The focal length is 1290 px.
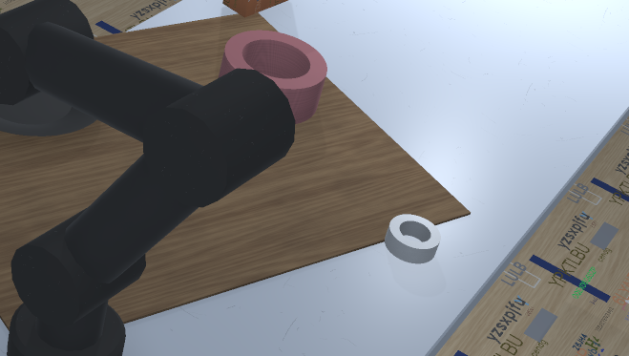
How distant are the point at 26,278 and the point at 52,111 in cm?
36.5

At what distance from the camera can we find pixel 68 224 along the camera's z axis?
984 mm

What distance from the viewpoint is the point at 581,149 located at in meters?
1.500

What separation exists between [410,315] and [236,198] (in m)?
0.211

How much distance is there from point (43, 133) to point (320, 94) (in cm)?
31.4

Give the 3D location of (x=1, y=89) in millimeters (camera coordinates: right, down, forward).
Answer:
(-250, -71, 1033)

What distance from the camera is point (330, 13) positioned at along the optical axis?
1617 mm

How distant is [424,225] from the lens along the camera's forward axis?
4.192 feet

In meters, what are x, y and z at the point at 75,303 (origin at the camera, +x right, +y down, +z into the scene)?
(-0.176, 0.092, 0.955)

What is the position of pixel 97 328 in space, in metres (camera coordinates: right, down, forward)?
(-0.170, 0.118, 1.018)

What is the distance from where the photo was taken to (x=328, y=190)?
4.328 feet

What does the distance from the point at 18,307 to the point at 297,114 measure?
445 millimetres

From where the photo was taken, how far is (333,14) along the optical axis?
161.6 centimetres

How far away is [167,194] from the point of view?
0.872 meters

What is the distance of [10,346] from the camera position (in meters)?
1.025

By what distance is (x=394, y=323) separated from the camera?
3.893 feet
